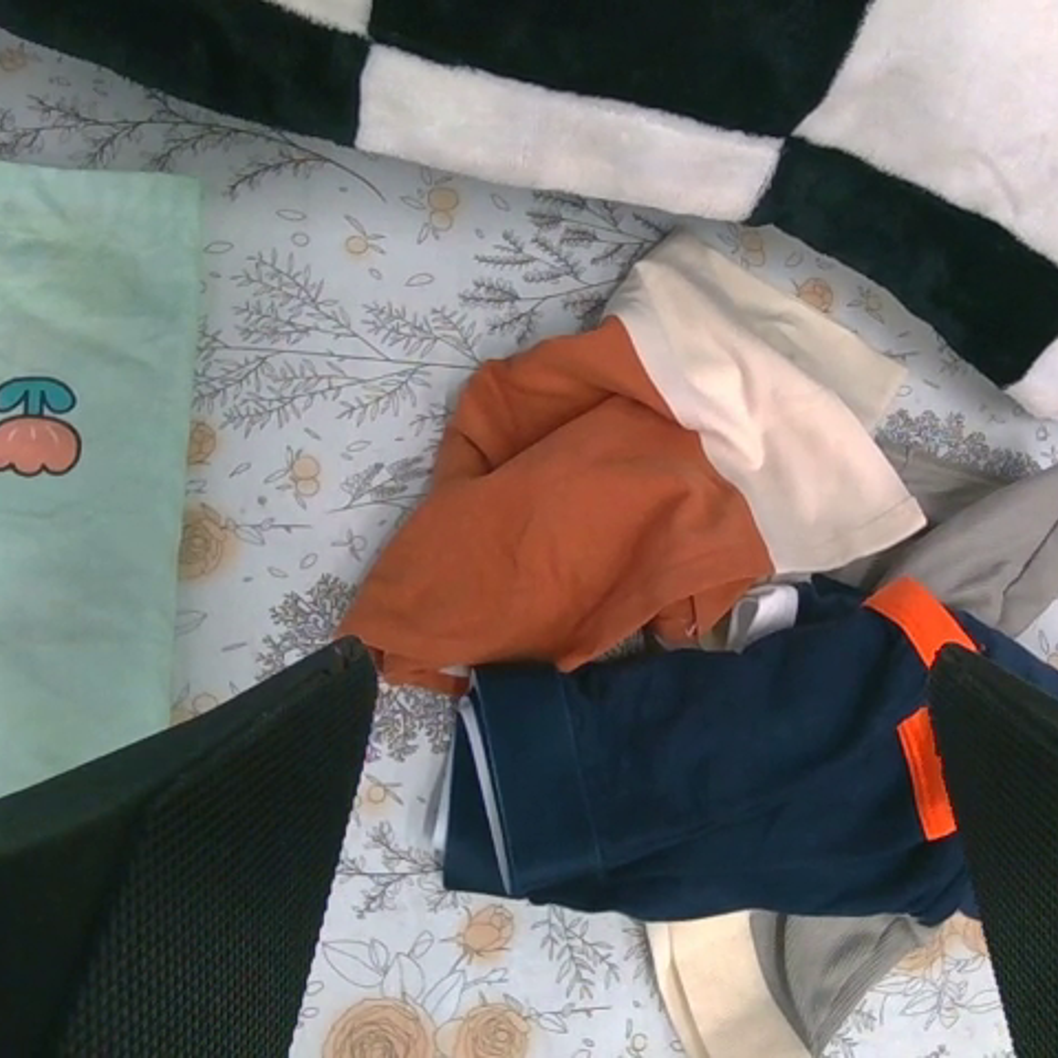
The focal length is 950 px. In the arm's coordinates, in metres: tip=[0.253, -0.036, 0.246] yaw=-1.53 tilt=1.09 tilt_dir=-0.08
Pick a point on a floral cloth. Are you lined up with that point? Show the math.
Floral cloth: pixel (393, 270)
Going straight down, the gripper lands at: (539, 702)
Error right in the image ≈ -0.064 m
Error up in the image ≈ 0.180 m
Image right, in the arm's axes = (cos(yaw), sin(yaw)) = (cos(-1.53), sin(-1.53)) = (0.041, -0.999)
Image up, in the arm's axes = (-sin(yaw), cos(yaw)) = (0.999, 0.041)
Move = error right × image right + error up × image up = -0.064 × (0.041, -0.999) + 0.180 × (0.999, 0.041) = (0.177, 0.071) m
Goal = tip + move = (0.253, -0.036) + (0.177, 0.071) = (0.430, 0.035) m
Length of the move = √(0.177² + 0.071²) = 0.191 m
Lined up (within 0.02 m)? 0.191 ≥ 0.02, so no
